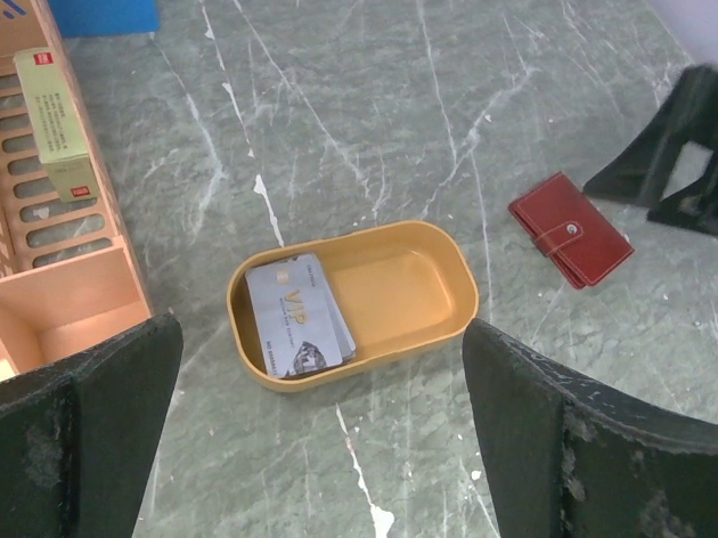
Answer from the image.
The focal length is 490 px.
To set a sponge in the opposite half of the image from the small box at (54, 121), should the robot put it in the left or right half?
right

Were the photo reflected across its vertical midline, where would the small box at (54, 121) end up, left or right?
right

